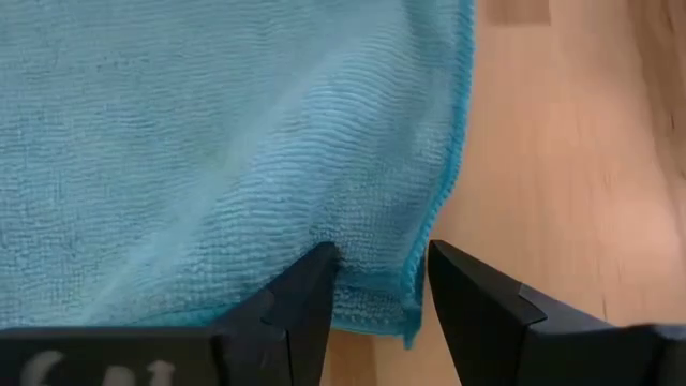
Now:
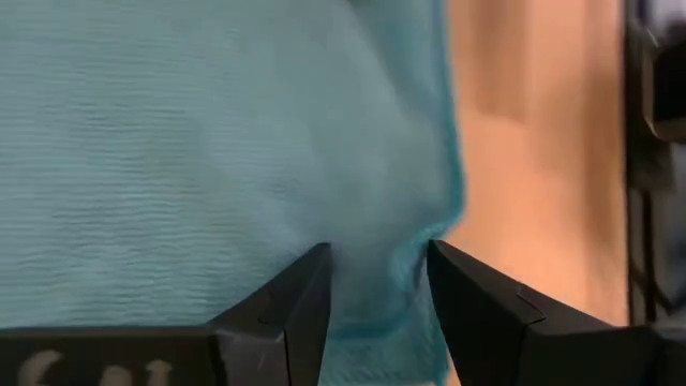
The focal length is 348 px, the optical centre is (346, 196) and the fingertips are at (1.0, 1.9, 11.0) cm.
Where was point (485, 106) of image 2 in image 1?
[496, 16]
